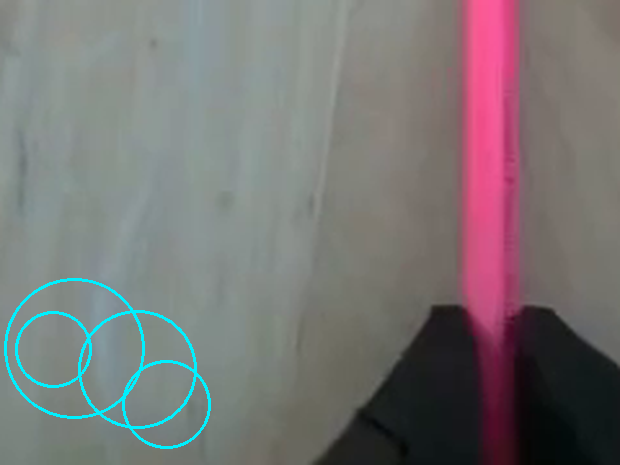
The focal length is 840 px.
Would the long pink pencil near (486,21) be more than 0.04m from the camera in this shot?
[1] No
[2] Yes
[2]
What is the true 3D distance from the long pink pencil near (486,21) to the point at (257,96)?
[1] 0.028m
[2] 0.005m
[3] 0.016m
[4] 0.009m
[1]
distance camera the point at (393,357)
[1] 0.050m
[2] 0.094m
[2]
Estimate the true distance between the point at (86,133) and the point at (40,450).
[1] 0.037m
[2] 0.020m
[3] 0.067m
[1]
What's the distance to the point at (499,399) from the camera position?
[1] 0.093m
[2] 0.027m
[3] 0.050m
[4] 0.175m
[1]
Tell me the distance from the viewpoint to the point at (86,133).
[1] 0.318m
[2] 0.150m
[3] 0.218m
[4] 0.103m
[4]
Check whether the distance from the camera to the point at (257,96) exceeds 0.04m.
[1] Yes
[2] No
[1]
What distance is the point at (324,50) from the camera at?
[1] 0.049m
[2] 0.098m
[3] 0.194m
[2]
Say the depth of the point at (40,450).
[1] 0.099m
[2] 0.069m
[1]
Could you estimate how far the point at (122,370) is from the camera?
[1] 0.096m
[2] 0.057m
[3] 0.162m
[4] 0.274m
[1]
